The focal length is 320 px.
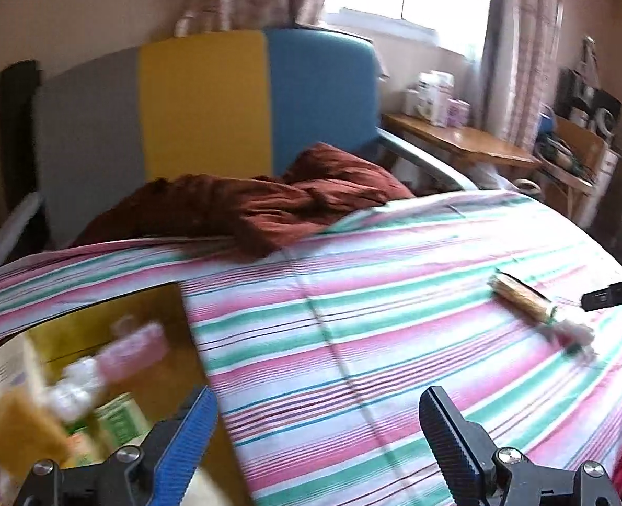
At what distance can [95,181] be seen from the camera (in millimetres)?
789

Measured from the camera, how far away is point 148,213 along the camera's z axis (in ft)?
1.50

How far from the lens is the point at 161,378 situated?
0.833 ft

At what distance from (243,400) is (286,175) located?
2.030 feet

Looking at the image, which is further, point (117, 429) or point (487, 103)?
point (487, 103)

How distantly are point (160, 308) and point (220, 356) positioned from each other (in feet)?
0.25

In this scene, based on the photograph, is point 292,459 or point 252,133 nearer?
point 292,459

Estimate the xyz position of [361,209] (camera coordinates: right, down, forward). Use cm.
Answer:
(7.8, -6.9, 49.9)

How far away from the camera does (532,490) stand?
46 millimetres

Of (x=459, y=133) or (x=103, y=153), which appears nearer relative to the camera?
(x=103, y=153)

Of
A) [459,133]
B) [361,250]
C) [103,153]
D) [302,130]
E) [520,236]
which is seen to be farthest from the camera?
[459,133]

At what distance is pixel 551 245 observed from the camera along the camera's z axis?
51.9 centimetres

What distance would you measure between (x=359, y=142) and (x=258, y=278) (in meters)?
0.80

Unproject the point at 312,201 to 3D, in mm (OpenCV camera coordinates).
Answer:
(3, -76, 476)

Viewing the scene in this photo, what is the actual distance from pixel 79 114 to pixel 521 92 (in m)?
1.82

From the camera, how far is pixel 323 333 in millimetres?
310

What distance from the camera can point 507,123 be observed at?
1.30 m

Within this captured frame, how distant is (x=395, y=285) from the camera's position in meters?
0.38

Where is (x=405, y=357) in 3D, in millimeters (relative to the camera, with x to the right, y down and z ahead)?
(92, 99, 289)

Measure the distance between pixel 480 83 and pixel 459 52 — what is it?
0.629 ft

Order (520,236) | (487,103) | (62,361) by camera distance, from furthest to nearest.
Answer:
(487,103), (520,236), (62,361)

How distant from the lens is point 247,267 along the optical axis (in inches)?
15.36

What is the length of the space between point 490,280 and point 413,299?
0.14 m
